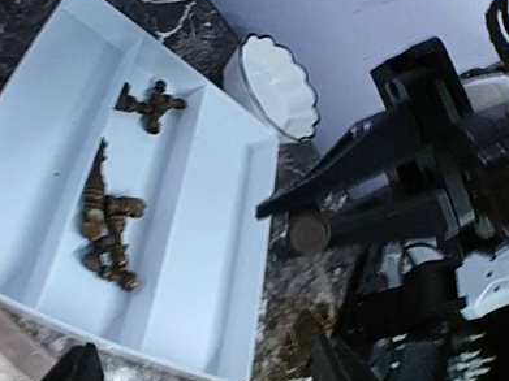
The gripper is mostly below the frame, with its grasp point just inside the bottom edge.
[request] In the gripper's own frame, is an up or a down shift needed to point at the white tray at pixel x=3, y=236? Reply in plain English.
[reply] In the end effector's frame, the vertical direction toward the white tray at pixel x=3, y=236 is down.
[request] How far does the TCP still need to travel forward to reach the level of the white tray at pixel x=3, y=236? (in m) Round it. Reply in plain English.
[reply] Depth-wise, along the approach, the white tray at pixel x=3, y=236 lies in front of the fingers by 0.16 m.
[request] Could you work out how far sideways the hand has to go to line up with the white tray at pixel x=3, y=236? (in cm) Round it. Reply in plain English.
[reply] The horizontal offset in the image from the tool tip to the white tray at pixel x=3, y=236 is 13 cm to the left.
